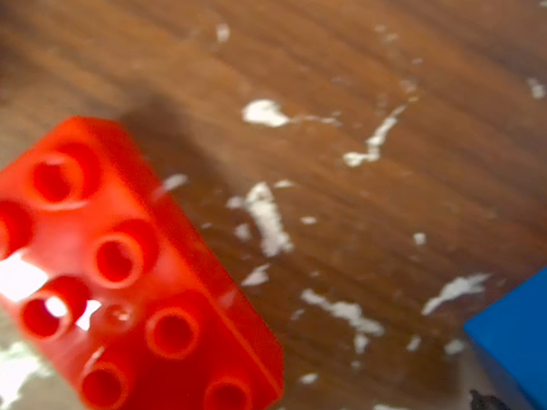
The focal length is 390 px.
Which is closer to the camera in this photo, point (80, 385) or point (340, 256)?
point (80, 385)

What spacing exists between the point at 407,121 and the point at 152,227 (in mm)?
60

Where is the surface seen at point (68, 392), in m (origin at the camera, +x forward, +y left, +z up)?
(0.097, 0.049, -0.042)

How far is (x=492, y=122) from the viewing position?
90mm

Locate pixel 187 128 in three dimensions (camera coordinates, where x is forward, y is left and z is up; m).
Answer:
(0.089, 0.019, 0.016)

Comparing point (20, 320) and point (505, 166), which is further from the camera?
point (505, 166)

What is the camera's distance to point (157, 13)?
8.6 centimetres

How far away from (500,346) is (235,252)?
0.062 metres

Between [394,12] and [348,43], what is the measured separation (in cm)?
1.2

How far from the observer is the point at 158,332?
7.1cm

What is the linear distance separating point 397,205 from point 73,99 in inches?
3.01

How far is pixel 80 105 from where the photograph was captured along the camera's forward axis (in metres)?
0.088

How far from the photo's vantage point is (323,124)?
8.9cm

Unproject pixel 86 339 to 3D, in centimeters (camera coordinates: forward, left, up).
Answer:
(7.6, 3.5, -2.4)

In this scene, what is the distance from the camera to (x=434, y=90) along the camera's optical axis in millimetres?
89

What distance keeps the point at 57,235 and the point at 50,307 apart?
0.013 m

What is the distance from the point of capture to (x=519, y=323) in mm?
86

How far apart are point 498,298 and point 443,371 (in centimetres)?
2.2

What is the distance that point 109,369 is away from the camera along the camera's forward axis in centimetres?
7.2

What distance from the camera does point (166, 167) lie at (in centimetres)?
9.0
